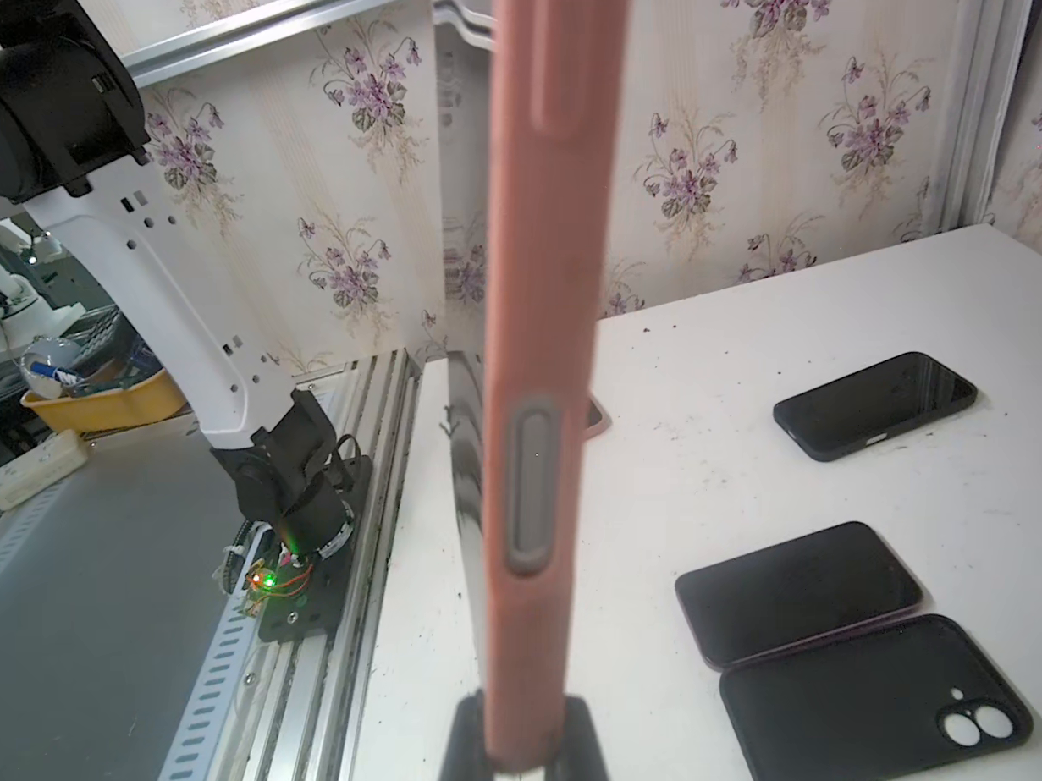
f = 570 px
**Question:** Seen from the camera, does the phone case located at (862, 711) have to move closer or farther to get over to the grey side button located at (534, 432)?
**Answer:** closer

**Question:** Must the phone case located at (862, 711) go left or right to be in the horizontal centre of the picture?
**Answer:** left

**Question:** To place the grey side button at the phone case located at (862, 711), would a person move it down or up in the picture?
**Answer:** down

